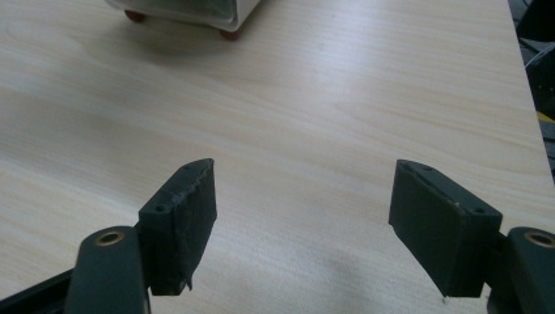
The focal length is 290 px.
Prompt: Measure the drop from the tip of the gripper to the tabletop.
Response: The tips are 4.0 cm up.

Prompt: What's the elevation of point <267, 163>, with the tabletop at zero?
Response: It's 0.0 cm up.

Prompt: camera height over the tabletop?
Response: The camera is at 13.5 cm.

